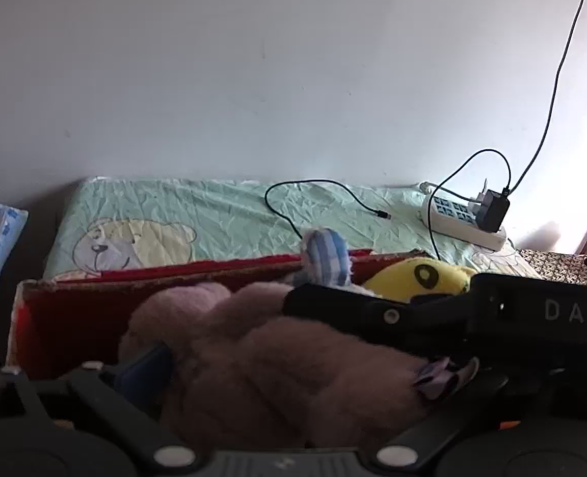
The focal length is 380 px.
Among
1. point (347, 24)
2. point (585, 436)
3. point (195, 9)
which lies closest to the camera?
point (585, 436)

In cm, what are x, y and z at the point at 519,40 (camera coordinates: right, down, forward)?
(49.0, -43.6, 63.4)

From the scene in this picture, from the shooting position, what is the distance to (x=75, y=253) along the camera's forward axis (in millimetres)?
386

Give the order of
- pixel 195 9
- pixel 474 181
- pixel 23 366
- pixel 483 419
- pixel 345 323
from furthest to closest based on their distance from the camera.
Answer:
pixel 474 181, pixel 195 9, pixel 23 366, pixel 345 323, pixel 483 419

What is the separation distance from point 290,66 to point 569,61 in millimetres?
752

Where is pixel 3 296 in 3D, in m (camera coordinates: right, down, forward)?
(-0.549, 0.105, 0.556)

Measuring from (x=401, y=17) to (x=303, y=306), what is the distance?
61.4cm

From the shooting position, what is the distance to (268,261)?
9.27 inches

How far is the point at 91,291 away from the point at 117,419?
0.138 meters

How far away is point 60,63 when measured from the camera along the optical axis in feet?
1.406

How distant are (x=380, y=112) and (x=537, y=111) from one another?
47.5 centimetres

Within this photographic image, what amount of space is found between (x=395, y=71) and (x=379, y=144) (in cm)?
14.2

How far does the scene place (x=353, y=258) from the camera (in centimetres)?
26.0

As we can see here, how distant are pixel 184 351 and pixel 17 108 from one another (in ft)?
1.775

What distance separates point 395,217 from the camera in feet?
2.092

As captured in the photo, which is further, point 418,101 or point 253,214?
point 418,101

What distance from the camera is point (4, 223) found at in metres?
0.407

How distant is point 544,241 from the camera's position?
1078mm

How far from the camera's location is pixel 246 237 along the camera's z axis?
491 mm

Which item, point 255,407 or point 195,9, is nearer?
point 255,407

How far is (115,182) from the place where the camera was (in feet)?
1.776

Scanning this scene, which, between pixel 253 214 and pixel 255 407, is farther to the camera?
pixel 253 214

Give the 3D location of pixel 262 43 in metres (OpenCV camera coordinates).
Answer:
(-0.046, -0.295, 0.517)
